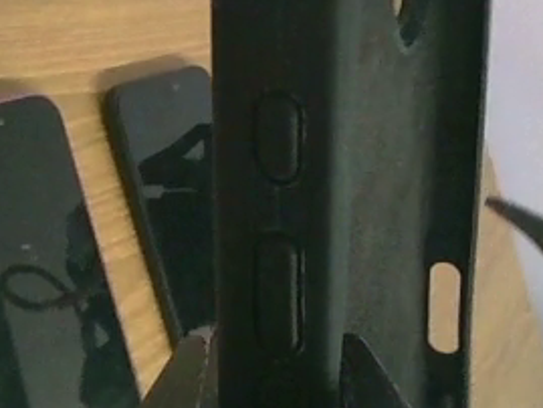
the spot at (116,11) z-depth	34.9 centimetres
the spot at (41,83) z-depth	30.9 centimetres
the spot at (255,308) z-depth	6.7 centimetres
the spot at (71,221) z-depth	30.1 centimetres
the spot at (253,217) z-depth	6.4 centimetres
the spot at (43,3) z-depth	31.5 centimetres
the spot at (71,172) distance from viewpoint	30.3 centimetres
